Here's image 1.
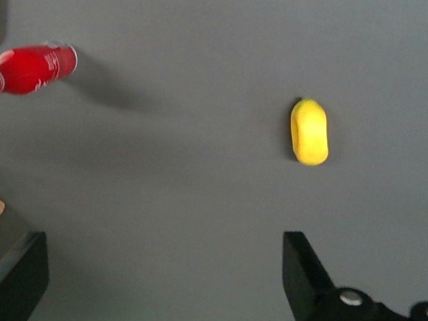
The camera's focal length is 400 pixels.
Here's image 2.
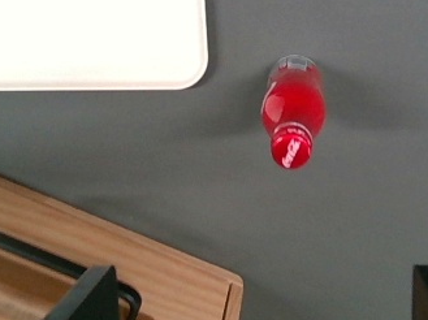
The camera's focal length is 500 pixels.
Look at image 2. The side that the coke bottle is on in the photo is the right.
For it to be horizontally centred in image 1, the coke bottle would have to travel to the right.
